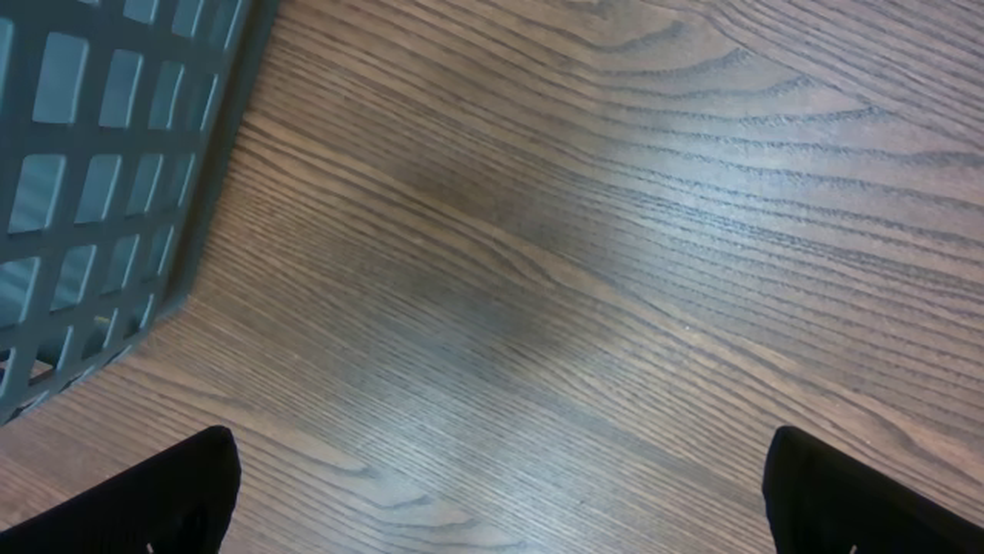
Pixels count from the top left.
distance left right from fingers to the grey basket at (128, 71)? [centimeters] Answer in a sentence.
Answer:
Compared with the fingertips, the grey basket sits off to the side by 12.2 cm left.
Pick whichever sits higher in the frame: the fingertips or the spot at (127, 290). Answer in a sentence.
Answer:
In the frame, the spot at (127, 290) appears higher than the fingertips.
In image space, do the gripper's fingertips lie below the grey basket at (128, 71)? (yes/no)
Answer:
Yes.
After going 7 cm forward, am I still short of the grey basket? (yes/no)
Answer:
yes
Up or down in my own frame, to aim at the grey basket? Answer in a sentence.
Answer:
To point straight at the grey basket, the robot's hand shifts in its camera picture up.
